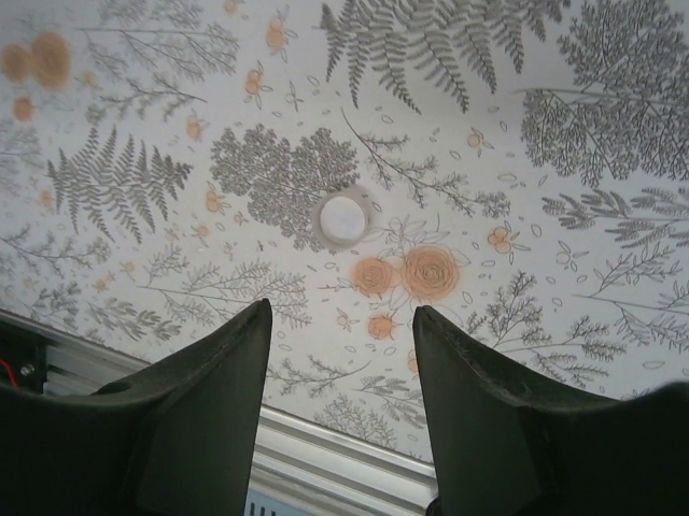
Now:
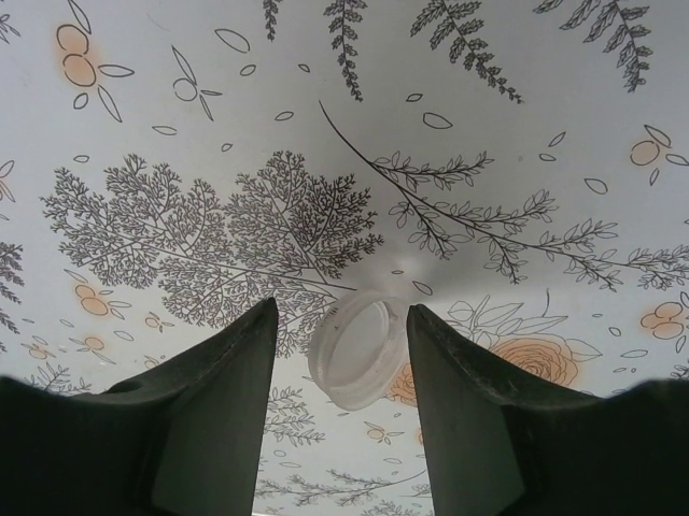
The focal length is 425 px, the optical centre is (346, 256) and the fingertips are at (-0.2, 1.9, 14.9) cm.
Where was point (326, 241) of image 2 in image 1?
[334, 175]
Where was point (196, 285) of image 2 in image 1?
[267, 196]
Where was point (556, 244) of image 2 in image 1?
[440, 185]
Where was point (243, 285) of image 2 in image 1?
[290, 197]
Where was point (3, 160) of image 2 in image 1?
[206, 122]
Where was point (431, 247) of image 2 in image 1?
[381, 182]
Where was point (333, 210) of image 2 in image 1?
[339, 158]
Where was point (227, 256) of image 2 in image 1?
[286, 179]
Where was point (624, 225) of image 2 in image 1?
[470, 177]
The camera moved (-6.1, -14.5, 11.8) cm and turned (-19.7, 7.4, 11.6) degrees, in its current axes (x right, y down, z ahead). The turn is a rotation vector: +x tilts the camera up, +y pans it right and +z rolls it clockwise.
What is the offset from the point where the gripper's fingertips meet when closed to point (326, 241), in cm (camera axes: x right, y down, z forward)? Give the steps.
Match in image 1: (334, 175)
Lens distortion: small
Without the rotation = (334, 175) rotated by (19.7, -7.4, -11.6) degrees = (238, 15)
Disparity in y = 15 - 241 = -226 px
Pixels from centre = 15 - 256 = -241 px
Depth = (focal length · move down - pixels from centre · move ahead) / disparity = (425 · (-14.5) - (-241) · 11.8) / (-226) = (-6162.5 - (-2843.8)) / (-226) = -3318.7 / (-226) = 14.7 cm
Right of the camera = (x - centre x) · depth / focal length = (326 - 346) · 14.7 / 425 = -0.7 cm
Down from the camera = (y - centre y) · depth / focal length = (241 - 256) · 14.7 / 425 = -0.5 cm
Offset = (right, down, depth) - fingertips = (-0.7, -0.5, 14.7) - (-0.2, 1.9, 14.9) = (-0.5, -2.4, -0.2) cm
If I closed now, would that point be between the fingertips? no
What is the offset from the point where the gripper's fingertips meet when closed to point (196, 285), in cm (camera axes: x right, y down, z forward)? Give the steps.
Match in image 1: (267, 196)
Lens distortion: small
Without the rotation = (267, 196) rotated by (19.7, -7.4, -11.6) degrees = (167, 55)
Disparity in y = 55 - 285 = -230 px
Pixels from centre = 55 - 256 = -201 px
Depth = (focal length · move down - pixels from centre · move ahead) / disparity = (425 · (-14.5) - (-201) · 11.8) / (-230) = (-6162.5 - (-2371.8)) / (-230) = -3790.7 / (-230) = 16.5 cm
Right of the camera = (x - centre x) · depth / focal length = (196 - 346) · 16.5 / 425 = -5.8 cm
Down from the camera = (y - centre y) · depth / focal length = (285 - 256) · 16.5 / 425 = 1.1 cm
Offset = (right, down, depth) - fingertips = (-5.8, 1.1, 16.5) - (-0.2, 1.9, 14.9) = (-5.6, -0.8, 1.6) cm
If I closed now, would that point be between the fingertips? no
